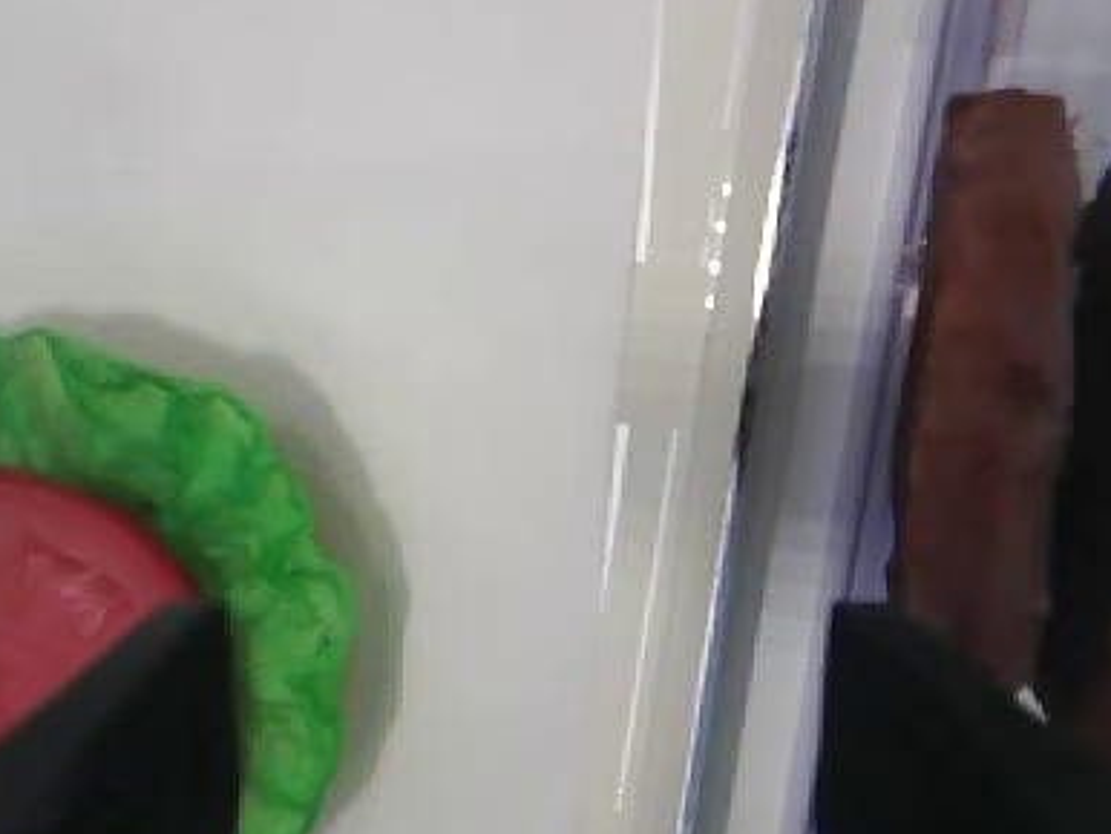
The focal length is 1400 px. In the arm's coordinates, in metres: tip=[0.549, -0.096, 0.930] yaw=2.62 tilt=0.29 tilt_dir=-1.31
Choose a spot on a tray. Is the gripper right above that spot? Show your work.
Tray: at (153, 61)
Spot straight below the gripper: (679, 414)
Error right in the picture ≈ -0.102 m
Error up in the picture ≈ 0.065 m
Picture right, in the arm's axes = (cos(yaw), sin(yaw)) = (cos(2.62), sin(2.62)) = (-0.867, 0.498)
Picture up, in the arm's axes = (-sin(yaw), cos(yaw)) = (-0.498, -0.867)
Move = error right × picture right + error up × picture up = -0.102 × (-0.867, 0.498) + 0.065 × (-0.498, -0.867) = (0.056, -0.107) m
Target = tip + move = (0.549, -0.096) + (0.056, -0.107) = (0.605, -0.203) m
Length of the move = √(0.056² + (-0.107)²) = 0.121 m
Lined up (within 0.02 m)? 0.121 ≥ 0.02, so no
